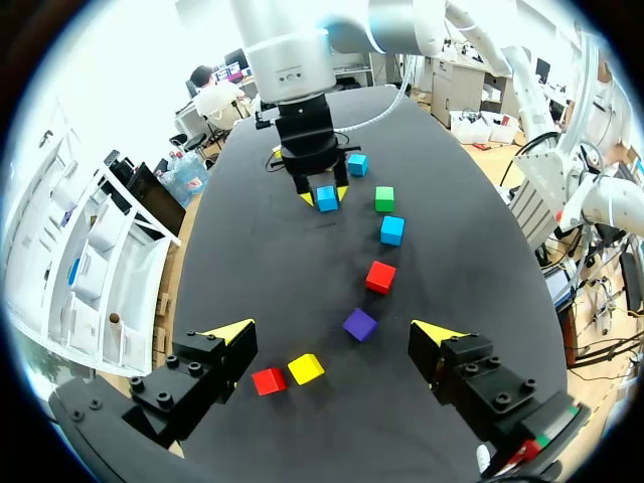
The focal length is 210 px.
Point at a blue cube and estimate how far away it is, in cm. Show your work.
Pixel: (391, 230)
Opposite edges: (389, 244), (394, 216)
Size in the image = √((394 − 389)² + (244 − 216)²) = 28 px
Real size ≈ 4.2 cm
Distance from the camera = focal length × real size ÷ size in the image = 210 × 4.2 ÷ 28 = 31.5 cm
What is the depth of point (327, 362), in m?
0.244
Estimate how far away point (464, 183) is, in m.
0.352
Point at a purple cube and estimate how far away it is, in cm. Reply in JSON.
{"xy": [359, 324], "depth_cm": 23.6}
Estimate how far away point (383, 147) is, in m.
0.445
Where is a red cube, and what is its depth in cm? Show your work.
Pixel: (380, 277)
Opposite edges: (375, 291), (385, 263)
Size in the image = √((385 − 375)² + (291 − 263)²) = 30 px
Real size ≈ 3.8 cm
Distance from the camera = focal length × real size ÷ size in the image = 210 × 3.8 ÷ 30 = 26.6 cm
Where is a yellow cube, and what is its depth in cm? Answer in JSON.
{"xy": [305, 368], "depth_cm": 21.9}
